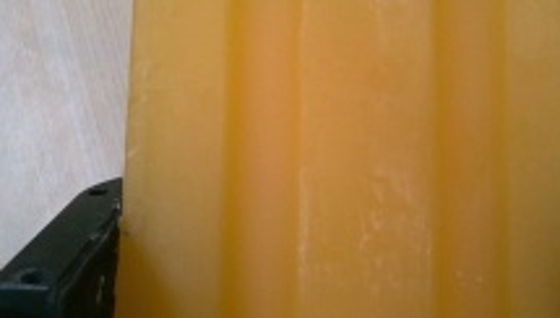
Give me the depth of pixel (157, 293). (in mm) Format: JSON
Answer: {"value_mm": 77}
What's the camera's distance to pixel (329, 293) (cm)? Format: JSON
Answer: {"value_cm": 7.4}
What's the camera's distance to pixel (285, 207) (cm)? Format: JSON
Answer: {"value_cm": 7.7}
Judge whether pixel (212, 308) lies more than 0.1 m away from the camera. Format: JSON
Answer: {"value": false}
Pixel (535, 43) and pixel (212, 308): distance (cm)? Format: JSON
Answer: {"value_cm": 5.8}
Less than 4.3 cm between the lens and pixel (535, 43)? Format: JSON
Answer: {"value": false}
